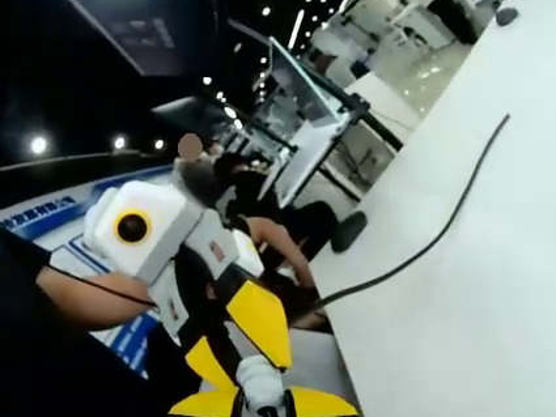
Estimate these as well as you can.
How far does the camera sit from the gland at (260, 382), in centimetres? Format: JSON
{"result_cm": 10.4}
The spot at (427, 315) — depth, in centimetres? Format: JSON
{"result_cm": 26.6}
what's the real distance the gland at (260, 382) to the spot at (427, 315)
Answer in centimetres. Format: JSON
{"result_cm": 24.5}
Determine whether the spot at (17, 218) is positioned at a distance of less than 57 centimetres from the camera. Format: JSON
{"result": false}
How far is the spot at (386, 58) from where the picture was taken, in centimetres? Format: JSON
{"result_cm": 429.2}
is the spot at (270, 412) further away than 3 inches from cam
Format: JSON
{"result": true}
